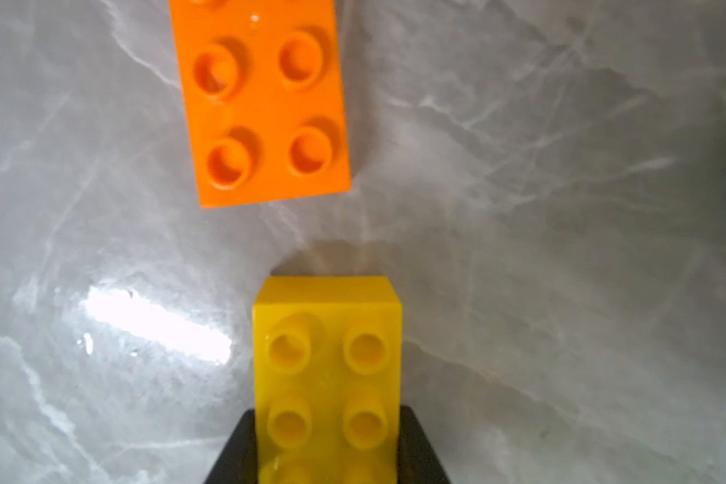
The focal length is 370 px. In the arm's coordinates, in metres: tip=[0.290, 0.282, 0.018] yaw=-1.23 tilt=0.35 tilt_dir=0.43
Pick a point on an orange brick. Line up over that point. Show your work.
Orange brick: pixel (256, 64)
Spot straight below the gripper: (314, 432)
Error right in the picture ≈ -0.011 m
Error up in the picture ≈ 0.082 m
Picture right, in the arm's axes = (cos(yaw), sin(yaw)) = (cos(-1.23), sin(-1.23)) = (0.334, -0.942)
Picture up, in the arm's axes = (-sin(yaw), cos(yaw)) = (0.942, 0.334)
Move = error right · picture right + error up · picture up = -0.011 · (0.334, -0.942) + 0.082 · (0.942, 0.334) = (0.074, 0.038) m
Goal = tip + move = (0.290, 0.282) + (0.074, 0.038) = (0.364, 0.320) m
Distance to move = √(0.074² + 0.038²) = 0.083 m
Already lined up (within 0.02 m)? 0.083 ≥ 0.02, so no
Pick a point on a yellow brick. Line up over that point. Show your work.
Yellow brick: pixel (328, 349)
Spot straight below the gripper: (314, 432)
Error right in the picture ≈ 0.004 m
Error up in the picture ≈ 0.026 m
Picture right, in the arm's axes = (cos(yaw), sin(yaw)) = (cos(-1.23), sin(-1.23)) = (0.334, -0.942)
Picture up, in the arm's axes = (-sin(yaw), cos(yaw)) = (0.942, 0.334)
Move = error right · picture right + error up · picture up = 0.004 · (0.334, -0.942) + 0.026 · (0.942, 0.334) = (0.026, 0.005) m
Goal = tip + move = (0.290, 0.282) + (0.026, 0.005) = (0.316, 0.287) m
Distance to move = √(0.026² + 0.005²) = 0.026 m
Already lined up (within 0.02 m)? 0.026 ≥ 0.02, so no
